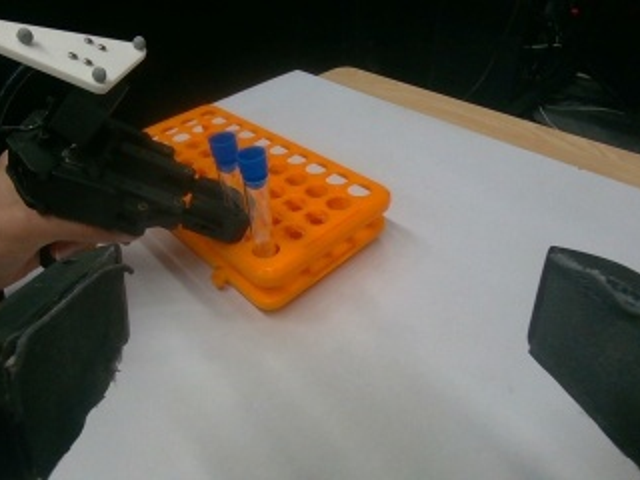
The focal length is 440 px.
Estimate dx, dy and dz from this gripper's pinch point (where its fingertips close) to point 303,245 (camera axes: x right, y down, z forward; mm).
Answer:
(-11, -3, 165)

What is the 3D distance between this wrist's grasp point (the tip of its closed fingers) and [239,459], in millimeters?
162

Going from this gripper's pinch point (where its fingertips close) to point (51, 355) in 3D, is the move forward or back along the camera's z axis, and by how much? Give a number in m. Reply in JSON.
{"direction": "back", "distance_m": 0.052}

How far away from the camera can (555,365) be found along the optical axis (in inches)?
3.37

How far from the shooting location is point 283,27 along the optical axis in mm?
1347

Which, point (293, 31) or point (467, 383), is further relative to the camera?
point (293, 31)

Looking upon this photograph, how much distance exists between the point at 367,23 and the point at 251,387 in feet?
5.068

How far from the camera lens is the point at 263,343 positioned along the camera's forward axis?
28.0cm

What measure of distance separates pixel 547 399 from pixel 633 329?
0.207 metres

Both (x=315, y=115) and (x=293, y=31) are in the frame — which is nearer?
(x=315, y=115)

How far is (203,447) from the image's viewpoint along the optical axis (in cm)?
23.0

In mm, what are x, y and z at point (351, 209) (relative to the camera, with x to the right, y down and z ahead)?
(21, -21, 303)

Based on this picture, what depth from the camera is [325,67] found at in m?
1.586

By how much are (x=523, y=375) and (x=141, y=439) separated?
21.9cm

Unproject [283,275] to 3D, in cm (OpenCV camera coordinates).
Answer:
(-2.3, 2.1, 26.7)

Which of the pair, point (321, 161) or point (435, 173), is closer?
point (321, 161)

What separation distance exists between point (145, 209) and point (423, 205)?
0.238 metres

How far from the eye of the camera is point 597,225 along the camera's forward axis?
35.5 centimetres

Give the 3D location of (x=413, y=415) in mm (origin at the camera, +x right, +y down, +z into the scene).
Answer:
(50, 96, 242)

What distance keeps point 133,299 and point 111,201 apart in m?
0.109

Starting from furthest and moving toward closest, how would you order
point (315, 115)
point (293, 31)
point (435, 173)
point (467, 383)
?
point (293, 31)
point (315, 115)
point (435, 173)
point (467, 383)

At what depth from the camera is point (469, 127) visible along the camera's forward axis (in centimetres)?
52.2

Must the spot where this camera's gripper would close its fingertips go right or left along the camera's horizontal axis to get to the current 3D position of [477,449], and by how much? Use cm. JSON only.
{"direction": "right", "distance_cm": 8.0}

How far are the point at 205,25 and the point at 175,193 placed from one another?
102.8 cm

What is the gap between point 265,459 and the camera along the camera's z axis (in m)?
0.225

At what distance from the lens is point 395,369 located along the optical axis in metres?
0.264

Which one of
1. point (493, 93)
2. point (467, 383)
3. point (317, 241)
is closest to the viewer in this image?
point (467, 383)
